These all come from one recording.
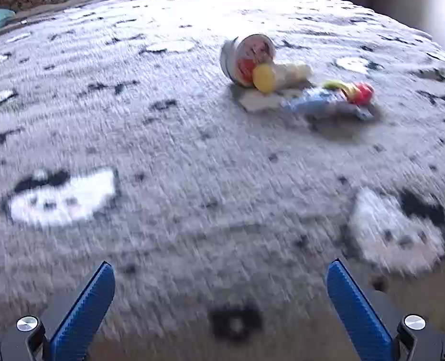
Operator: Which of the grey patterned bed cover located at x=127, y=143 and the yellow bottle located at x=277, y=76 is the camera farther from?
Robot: the yellow bottle
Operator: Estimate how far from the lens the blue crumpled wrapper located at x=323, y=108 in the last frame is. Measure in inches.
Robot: 10.8 inches
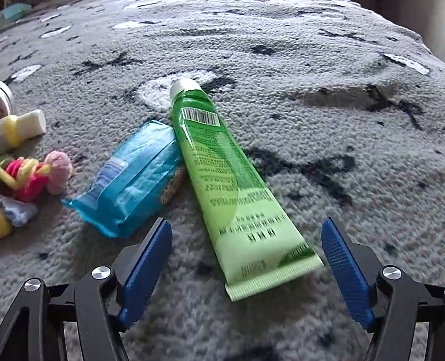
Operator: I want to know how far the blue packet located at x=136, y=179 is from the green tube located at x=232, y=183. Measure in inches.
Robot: 2.0 inches
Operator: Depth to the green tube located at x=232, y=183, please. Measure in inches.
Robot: 5.3 inches
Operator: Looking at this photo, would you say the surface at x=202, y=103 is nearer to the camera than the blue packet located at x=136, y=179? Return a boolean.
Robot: false
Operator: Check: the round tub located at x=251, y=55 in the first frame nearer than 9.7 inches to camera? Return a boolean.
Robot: false
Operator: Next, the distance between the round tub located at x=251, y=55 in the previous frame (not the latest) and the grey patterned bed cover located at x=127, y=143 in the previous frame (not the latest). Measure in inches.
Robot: 6.9 inches
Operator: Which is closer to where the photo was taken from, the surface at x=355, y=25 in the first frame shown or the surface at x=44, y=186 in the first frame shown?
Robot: the surface at x=44, y=186 in the first frame shown
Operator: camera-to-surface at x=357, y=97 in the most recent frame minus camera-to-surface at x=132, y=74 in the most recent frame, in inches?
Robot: -1.5 inches
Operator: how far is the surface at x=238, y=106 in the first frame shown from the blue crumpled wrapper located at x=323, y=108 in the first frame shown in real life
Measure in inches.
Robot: 3.4 inches
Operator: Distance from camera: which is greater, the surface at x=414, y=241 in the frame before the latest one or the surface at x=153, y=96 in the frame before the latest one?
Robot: the surface at x=153, y=96 in the frame before the latest one
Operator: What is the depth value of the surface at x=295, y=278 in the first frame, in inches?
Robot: 6.4 inches
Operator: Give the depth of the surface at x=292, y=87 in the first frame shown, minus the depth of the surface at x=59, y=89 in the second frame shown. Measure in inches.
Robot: 3.4 inches
